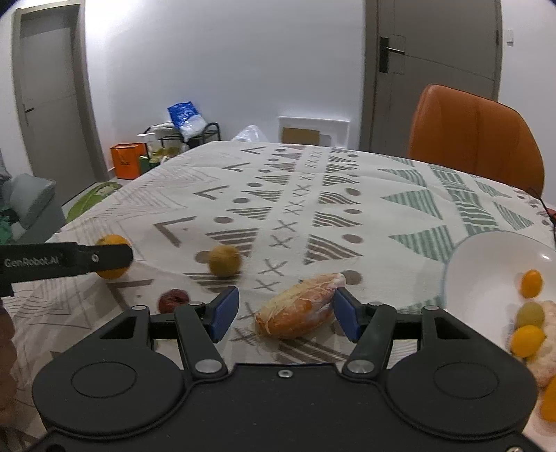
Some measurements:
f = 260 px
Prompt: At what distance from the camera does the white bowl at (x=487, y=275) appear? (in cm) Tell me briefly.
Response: The camera is separated from the white bowl at (x=487, y=275) by 17cm.

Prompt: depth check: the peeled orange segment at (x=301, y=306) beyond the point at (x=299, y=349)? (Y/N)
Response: N

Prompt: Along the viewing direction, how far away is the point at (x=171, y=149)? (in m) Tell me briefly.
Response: The distance between the lens and the point at (x=171, y=149) is 1.86m.

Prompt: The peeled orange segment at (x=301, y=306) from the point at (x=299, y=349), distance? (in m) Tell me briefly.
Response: From the peeled orange segment at (x=301, y=306) to the point at (x=299, y=349) it is 0.04m.

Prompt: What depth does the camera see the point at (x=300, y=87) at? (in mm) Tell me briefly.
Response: From the viewpoint of this photo, the point at (x=300, y=87) is 1472mm away.

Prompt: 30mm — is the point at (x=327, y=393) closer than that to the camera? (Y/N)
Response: N

